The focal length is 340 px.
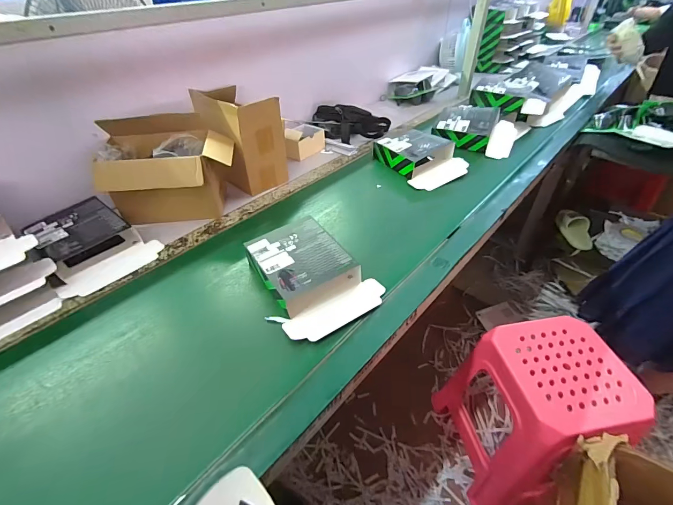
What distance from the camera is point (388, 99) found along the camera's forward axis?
1.547 m

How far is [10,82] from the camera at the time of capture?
100.6 cm

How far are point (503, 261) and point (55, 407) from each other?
1811 millimetres

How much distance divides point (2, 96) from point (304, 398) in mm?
1253

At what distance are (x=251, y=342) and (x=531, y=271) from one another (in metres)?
1.543

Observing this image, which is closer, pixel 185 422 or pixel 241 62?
pixel 185 422

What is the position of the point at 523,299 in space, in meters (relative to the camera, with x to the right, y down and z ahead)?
(0.921, 0.234, 1.685)

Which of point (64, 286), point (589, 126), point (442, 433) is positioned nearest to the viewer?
point (64, 286)

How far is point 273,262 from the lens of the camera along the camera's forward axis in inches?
25.38

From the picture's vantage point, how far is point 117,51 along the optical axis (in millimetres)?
1236

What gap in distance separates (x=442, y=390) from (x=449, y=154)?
85.7cm

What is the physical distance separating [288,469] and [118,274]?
795 millimetres

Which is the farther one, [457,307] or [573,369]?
[457,307]

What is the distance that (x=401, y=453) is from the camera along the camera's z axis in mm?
1138

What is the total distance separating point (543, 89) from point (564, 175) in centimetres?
38.0

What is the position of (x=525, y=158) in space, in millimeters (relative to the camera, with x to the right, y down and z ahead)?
(591, -294, 1069)

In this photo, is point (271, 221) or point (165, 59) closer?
point (271, 221)

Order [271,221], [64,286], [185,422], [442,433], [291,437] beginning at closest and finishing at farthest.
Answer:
[291,437] < [185,422] < [64,286] < [271,221] < [442,433]

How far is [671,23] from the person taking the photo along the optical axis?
1.543 m

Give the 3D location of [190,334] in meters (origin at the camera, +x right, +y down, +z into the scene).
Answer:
(-0.269, 0.150, 0.629)

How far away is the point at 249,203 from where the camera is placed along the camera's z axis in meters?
0.897

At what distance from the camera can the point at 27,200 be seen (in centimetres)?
110.8

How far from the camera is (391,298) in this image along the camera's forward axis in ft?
2.084
